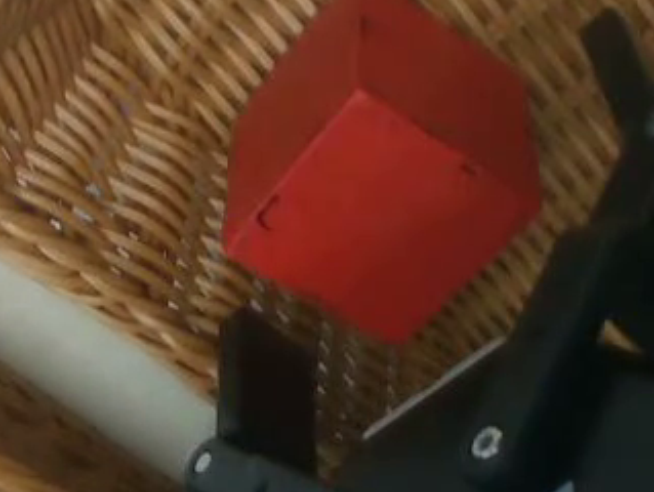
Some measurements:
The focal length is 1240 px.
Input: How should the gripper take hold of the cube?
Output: Close the fingers gently on two opposite faces so the cube isn't crushed or tipped.
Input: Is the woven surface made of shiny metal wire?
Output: No, it looks like wicker.
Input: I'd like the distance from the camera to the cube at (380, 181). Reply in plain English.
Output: Maybe 24.6 centimetres.
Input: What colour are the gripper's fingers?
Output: Black.
